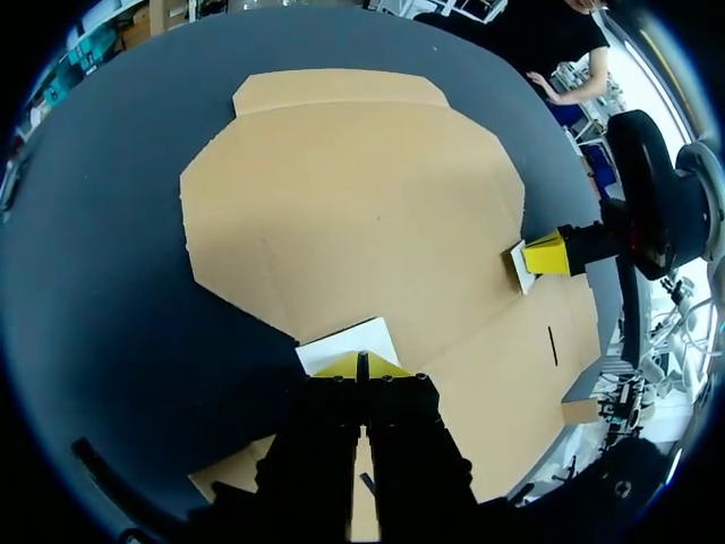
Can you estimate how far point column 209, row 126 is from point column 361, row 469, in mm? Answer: I get 221 mm.
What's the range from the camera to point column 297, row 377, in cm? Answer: About 9.9 cm.
